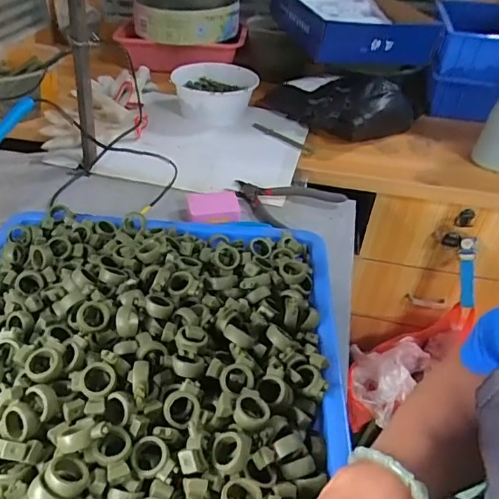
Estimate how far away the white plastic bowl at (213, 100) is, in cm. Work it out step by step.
Edge pixels: (170, 80), (259, 80)
Real span ~ 18.6 cm
Span in the image = 259 - 170 = 89 px
Focal length ~ 480 px
Depth = focal length * real span / span in the image = 480 * 18.6 / 89 = 100.3 cm
